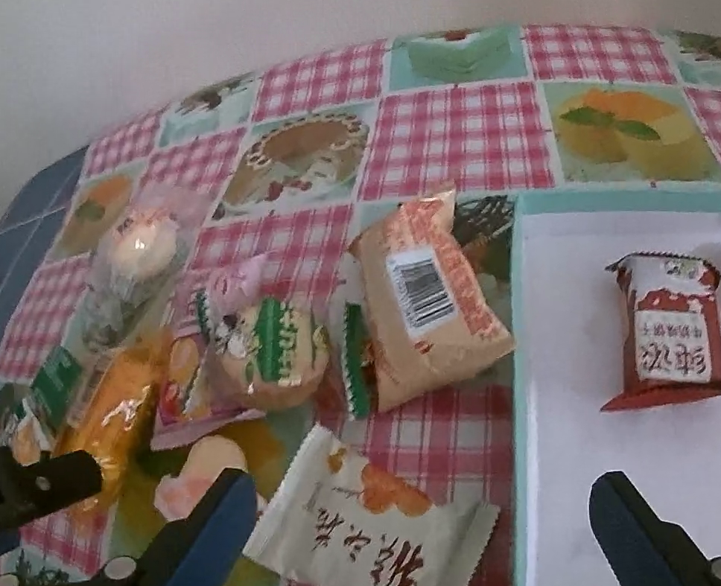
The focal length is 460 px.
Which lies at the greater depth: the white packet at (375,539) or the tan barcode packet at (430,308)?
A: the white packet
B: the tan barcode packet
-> B
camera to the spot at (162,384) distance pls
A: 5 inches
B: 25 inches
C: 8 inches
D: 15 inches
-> C
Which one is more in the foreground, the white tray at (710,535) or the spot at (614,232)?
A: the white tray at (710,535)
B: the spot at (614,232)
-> A
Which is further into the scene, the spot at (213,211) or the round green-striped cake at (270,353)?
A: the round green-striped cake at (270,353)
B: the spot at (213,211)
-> B
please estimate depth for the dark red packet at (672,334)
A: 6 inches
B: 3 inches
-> A
